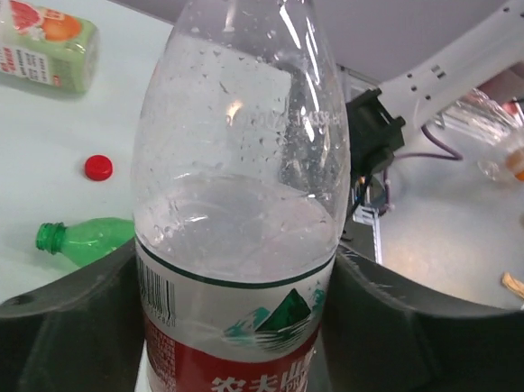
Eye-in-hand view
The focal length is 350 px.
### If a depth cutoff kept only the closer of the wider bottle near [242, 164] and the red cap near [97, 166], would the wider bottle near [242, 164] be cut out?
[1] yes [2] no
[2]

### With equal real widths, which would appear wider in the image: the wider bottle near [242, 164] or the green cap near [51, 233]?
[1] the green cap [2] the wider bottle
[2]

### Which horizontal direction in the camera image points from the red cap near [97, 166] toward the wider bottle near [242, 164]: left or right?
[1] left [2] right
[2]

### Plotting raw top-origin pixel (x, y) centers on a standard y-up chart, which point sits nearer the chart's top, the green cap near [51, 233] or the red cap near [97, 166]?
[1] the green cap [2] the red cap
[1]

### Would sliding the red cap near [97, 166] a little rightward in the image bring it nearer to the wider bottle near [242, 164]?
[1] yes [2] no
[1]

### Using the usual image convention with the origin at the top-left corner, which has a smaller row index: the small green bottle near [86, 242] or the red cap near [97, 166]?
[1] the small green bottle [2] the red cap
[2]

